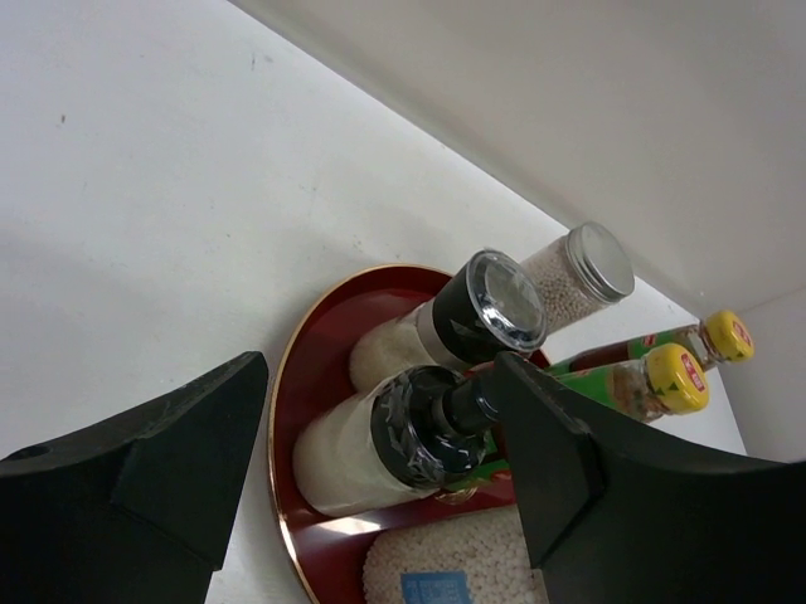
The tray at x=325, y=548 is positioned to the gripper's left.
